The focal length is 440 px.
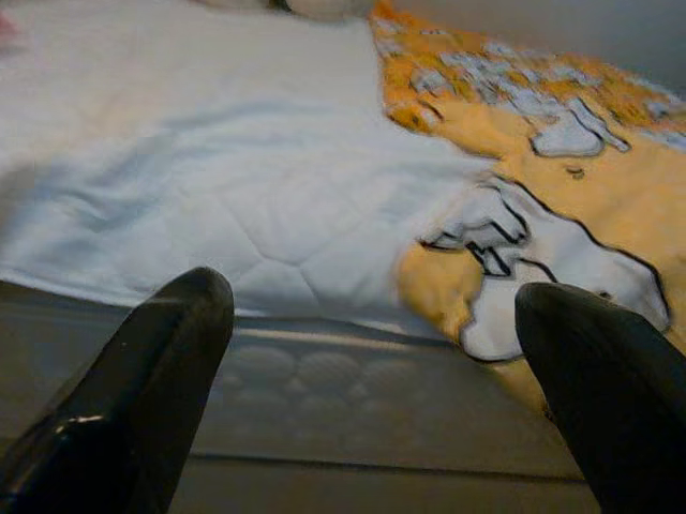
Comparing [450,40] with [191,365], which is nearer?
[191,365]

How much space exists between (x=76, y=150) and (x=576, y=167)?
1.811 feet

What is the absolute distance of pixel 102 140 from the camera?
1.534 feet

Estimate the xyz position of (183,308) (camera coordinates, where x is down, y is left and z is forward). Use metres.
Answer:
(0.010, 0.028, 0.076)

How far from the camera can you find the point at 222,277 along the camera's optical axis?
101mm

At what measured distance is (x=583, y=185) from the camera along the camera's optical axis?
0.49m

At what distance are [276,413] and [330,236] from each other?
0.696ft

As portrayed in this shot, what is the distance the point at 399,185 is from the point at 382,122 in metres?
0.19

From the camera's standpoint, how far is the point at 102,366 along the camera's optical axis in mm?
62

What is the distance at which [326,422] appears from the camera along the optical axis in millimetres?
494

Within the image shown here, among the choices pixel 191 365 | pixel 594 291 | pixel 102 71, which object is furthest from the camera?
pixel 102 71

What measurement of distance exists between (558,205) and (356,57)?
2.064 feet

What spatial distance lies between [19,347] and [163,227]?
7.38 inches

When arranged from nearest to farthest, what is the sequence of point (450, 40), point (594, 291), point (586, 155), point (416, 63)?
point (594, 291), point (586, 155), point (416, 63), point (450, 40)

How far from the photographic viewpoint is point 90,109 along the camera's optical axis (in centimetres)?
52.9

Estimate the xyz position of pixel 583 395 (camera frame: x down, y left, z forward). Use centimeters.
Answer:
(2.5, -4.2, 7.7)

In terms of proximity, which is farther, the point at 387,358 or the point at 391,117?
the point at 391,117

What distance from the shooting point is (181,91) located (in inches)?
24.57

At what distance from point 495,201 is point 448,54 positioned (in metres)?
0.75

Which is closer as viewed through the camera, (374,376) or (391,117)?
(374,376)

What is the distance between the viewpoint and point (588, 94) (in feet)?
3.16

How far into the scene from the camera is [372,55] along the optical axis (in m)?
0.97

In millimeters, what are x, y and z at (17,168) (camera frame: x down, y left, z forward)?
(-80, 311, 415)
